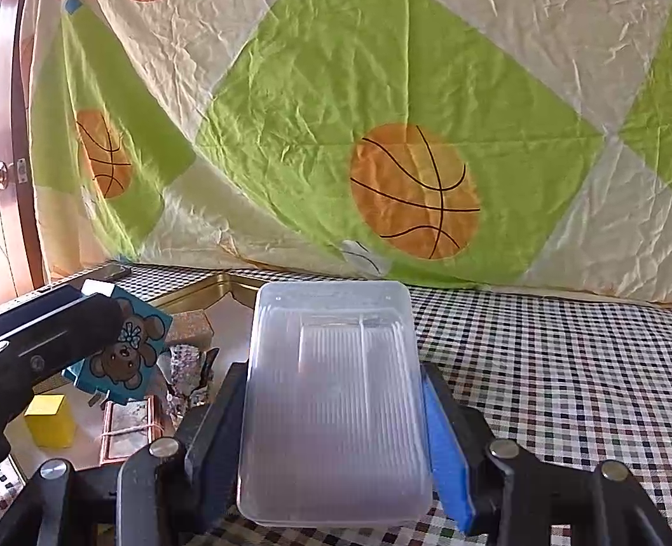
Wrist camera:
Input: So how far away from us is the point at column 195, row 20 in this picture? Give it in metres. Round it.
Output: 0.44
Input: what is distance of the point at column 208, row 309 to the camera
Give it in metres. Round it.
Output: 0.40
Input: Is the point at column 498, row 180 nearer to the camera than the point at column 16, row 342, or the other way round?
Output: point at column 16, row 342
Input: The point at column 190, row 388 is it farther from camera than the point at column 305, row 6?
Output: no
Input: Tell me how far into the scene the point at column 310, row 487 sits, measured from the camera. Give it in metres. Round it.
Output: 0.09
